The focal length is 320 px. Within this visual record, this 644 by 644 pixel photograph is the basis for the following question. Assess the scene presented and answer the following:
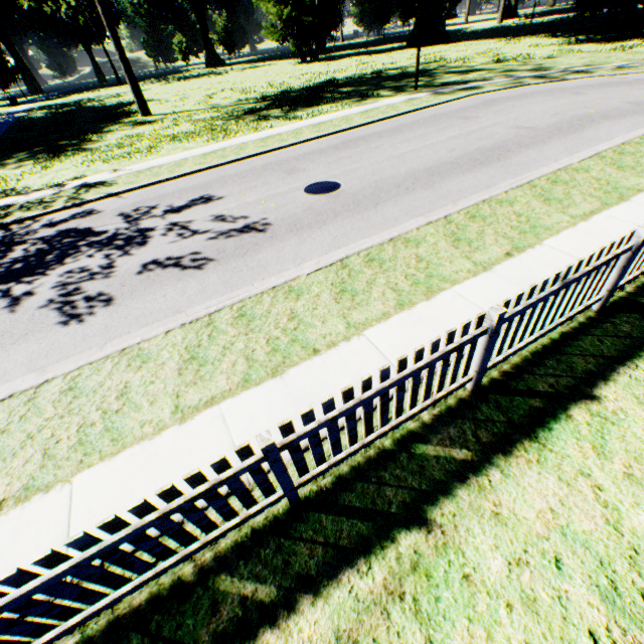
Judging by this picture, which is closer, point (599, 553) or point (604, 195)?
point (599, 553)

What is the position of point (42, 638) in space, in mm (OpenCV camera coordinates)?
(-2200, 2494, 2537)

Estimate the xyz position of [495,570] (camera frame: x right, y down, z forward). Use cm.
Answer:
(148, 211, 274)

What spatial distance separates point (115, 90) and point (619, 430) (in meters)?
68.8

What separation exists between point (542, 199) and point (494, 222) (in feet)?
5.15

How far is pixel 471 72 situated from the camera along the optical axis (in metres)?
21.4

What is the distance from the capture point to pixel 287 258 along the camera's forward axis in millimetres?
6910

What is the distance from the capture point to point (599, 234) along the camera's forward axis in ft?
19.5

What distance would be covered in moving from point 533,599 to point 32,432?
5.80 metres

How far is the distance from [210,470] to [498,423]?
3.29m

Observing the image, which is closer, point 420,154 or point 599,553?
point 599,553

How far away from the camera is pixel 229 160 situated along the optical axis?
1261 cm

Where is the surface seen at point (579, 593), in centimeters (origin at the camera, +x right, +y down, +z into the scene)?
(205, 216, 257)

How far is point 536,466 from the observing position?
3.29 m

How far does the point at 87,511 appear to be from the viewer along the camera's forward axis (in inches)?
134

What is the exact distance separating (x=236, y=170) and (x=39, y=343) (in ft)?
28.8

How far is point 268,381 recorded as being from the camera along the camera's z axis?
438 cm

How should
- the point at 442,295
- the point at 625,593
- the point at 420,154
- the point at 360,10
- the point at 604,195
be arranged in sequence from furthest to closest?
the point at 360,10 → the point at 420,154 → the point at 604,195 → the point at 442,295 → the point at 625,593

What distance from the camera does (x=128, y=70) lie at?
74.3 ft

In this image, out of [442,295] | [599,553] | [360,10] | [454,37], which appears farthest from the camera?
[360,10]

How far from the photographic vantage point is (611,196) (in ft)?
22.7

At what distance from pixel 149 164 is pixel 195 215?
6.88 m
